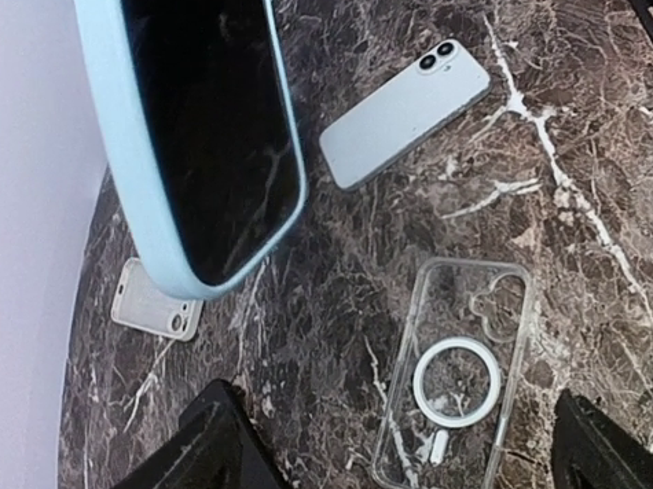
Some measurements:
Prompt: How far ahead of the fingertips, along the approach axis, is the phone at pixel <444, 81> (m)?
Response: 0.30m

Prompt: pointing line of jaws within 0.024m of the phone at pixel <444, 81>
Response: no

